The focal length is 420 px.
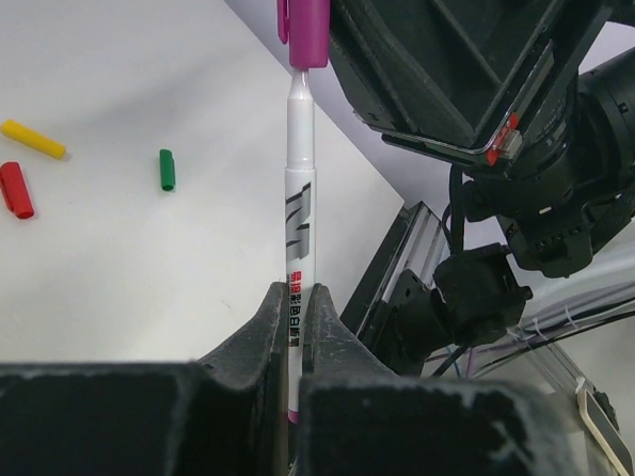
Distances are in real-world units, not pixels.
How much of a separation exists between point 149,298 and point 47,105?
0.611 feet

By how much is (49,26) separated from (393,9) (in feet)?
1.332

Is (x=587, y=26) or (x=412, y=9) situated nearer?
(x=412, y=9)

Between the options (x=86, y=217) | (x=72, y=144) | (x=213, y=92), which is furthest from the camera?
(x=213, y=92)

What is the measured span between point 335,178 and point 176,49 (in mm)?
255

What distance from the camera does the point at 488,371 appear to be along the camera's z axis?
0.756m

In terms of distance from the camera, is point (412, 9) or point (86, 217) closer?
point (412, 9)

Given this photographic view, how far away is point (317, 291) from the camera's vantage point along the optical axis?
0.132 m

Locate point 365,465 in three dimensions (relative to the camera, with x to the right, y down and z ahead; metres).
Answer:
(0.004, 0.017, 0.030)

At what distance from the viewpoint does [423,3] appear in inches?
5.06

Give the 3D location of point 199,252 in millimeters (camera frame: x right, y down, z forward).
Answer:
(-105, 13, 370)

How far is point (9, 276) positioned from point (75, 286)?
0.038 metres

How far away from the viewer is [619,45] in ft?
1.678

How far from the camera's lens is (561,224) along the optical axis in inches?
10.00

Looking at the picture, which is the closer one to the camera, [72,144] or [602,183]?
[602,183]

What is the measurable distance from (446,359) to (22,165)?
0.467 meters

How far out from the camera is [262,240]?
1.405 ft

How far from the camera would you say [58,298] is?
0.276 m

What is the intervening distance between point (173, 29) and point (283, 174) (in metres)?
0.226

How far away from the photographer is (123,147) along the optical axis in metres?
0.375

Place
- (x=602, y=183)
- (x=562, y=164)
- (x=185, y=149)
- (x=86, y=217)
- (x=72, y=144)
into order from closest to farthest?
(x=562, y=164) < (x=602, y=183) < (x=86, y=217) < (x=72, y=144) < (x=185, y=149)

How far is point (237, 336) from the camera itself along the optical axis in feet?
0.316

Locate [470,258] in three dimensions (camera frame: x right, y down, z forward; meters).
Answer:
(0.148, 0.020, 0.402)
